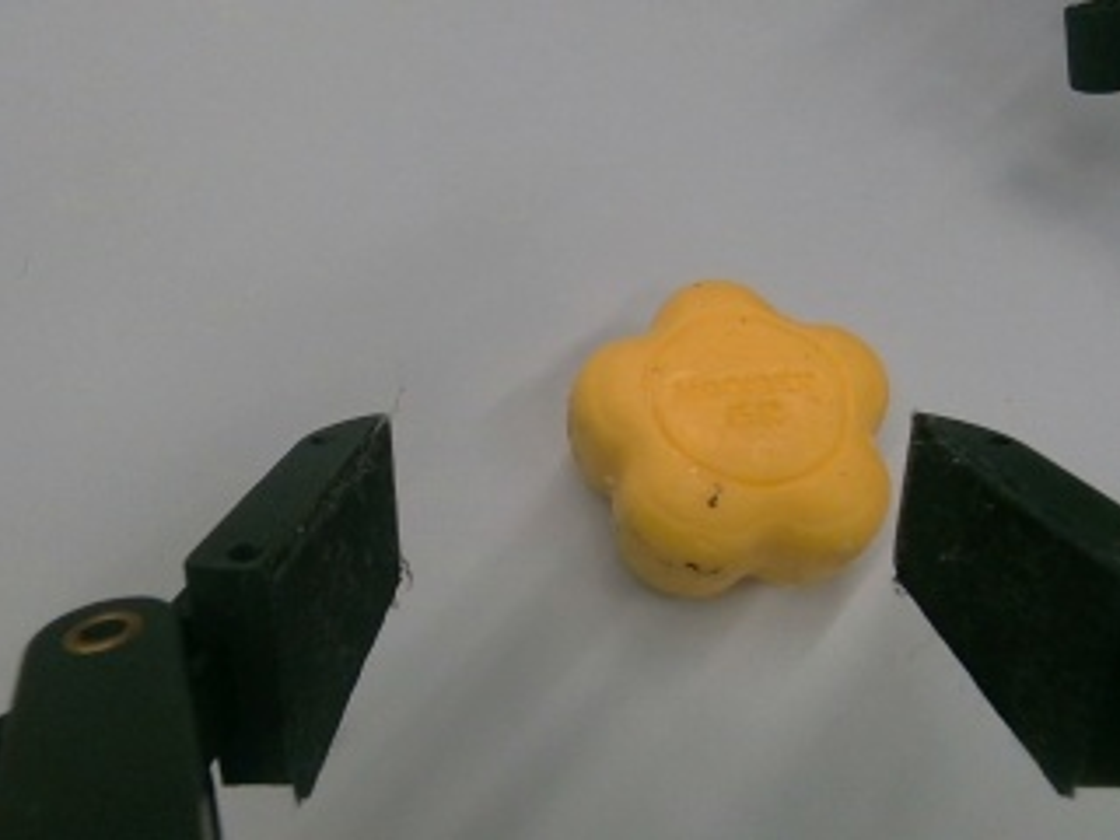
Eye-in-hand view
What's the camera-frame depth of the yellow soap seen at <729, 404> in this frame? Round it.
14 cm.
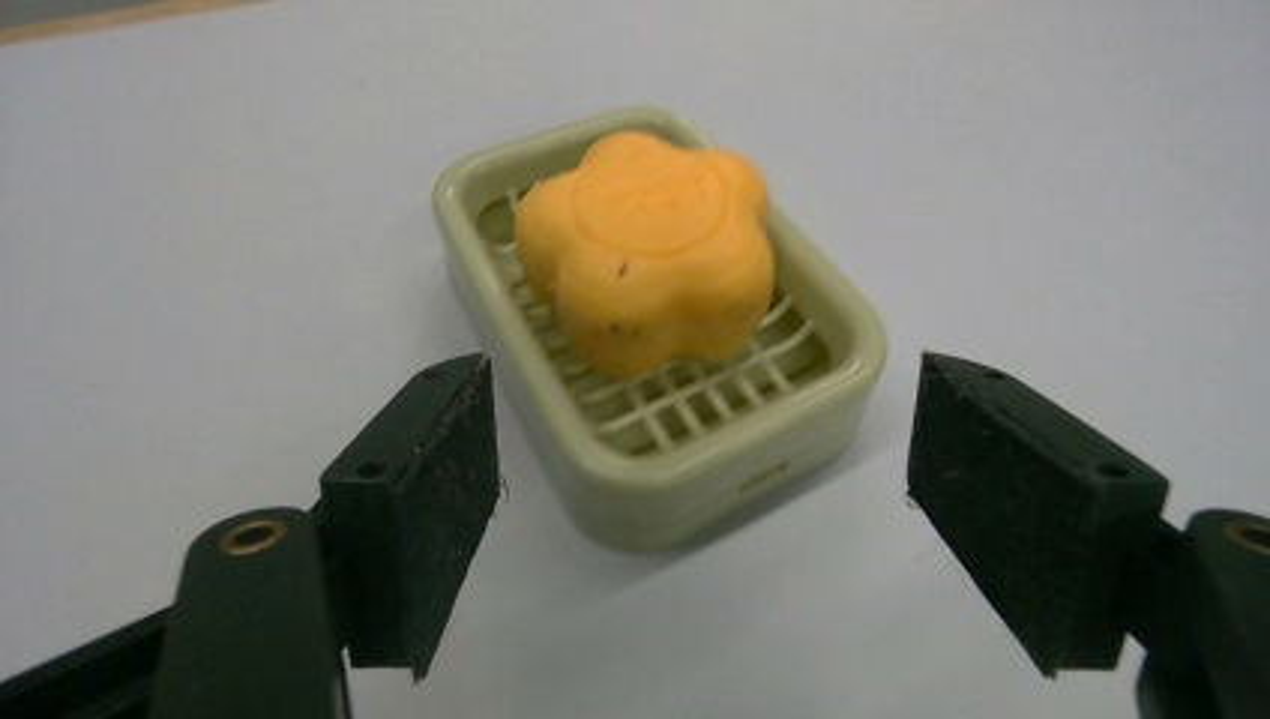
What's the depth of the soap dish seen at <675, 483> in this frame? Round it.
13 cm.
